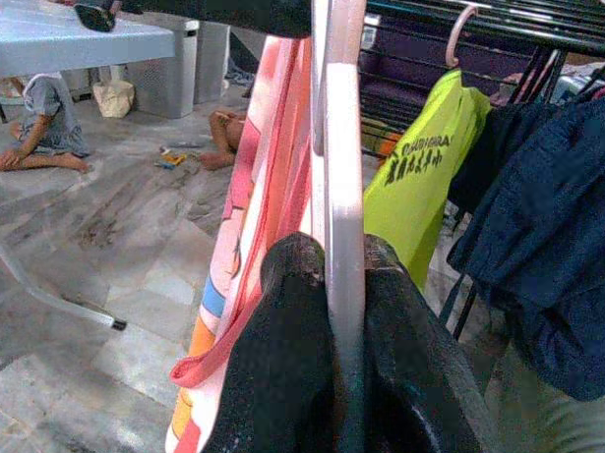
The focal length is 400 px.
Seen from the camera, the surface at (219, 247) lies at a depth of 242 mm.
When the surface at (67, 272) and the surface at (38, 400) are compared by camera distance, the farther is the surface at (67, 272).
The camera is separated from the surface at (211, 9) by 158 mm.
